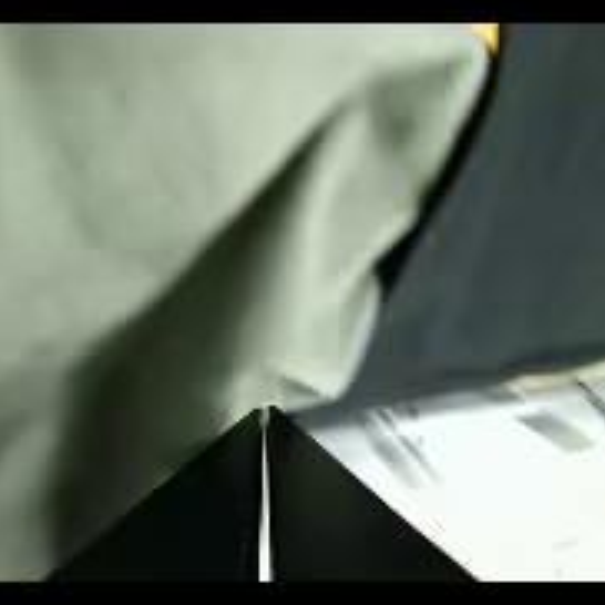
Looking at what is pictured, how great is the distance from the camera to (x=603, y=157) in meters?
0.252

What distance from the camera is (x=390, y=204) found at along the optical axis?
210 mm

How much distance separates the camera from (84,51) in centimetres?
14.7

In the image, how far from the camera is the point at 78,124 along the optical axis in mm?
153

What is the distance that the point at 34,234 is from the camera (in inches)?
6.33

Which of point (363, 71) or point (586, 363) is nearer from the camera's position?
point (363, 71)

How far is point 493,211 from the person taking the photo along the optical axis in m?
0.240

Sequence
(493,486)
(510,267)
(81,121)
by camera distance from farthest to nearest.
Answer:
(493,486), (510,267), (81,121)

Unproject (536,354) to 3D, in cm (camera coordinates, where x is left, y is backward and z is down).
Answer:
(-8.9, -30.8, 2.0)

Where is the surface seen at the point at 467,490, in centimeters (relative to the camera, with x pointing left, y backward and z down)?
(-7.2, -35.3, 8.3)

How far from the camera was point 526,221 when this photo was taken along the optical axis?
0.827 ft

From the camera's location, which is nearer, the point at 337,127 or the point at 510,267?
the point at 337,127

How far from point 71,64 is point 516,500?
0.312 m

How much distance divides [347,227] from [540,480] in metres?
0.235

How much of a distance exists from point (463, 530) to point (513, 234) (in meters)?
0.177

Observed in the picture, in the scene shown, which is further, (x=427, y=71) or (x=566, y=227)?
(x=566, y=227)

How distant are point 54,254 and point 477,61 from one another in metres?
0.110

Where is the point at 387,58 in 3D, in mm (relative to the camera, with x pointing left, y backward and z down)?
(-19, -181, -55)

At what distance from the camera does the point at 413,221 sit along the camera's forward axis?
0.732ft

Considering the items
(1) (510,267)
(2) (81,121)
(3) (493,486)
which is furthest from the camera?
(3) (493,486)

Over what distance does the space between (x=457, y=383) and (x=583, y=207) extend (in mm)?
76

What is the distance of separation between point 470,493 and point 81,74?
0.270 metres

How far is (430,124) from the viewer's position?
202 millimetres
